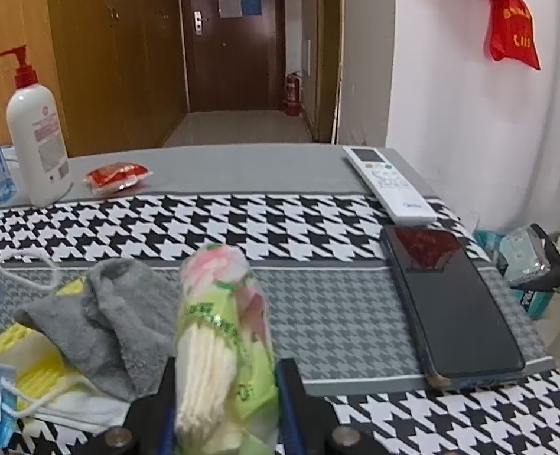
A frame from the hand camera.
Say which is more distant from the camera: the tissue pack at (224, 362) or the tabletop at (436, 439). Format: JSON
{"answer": "tabletop"}
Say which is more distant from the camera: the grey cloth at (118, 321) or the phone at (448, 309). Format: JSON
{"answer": "phone"}
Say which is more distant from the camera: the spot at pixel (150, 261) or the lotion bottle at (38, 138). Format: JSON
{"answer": "lotion bottle at (38, 138)"}
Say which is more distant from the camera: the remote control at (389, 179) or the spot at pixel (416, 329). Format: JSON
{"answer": "remote control at (389, 179)"}
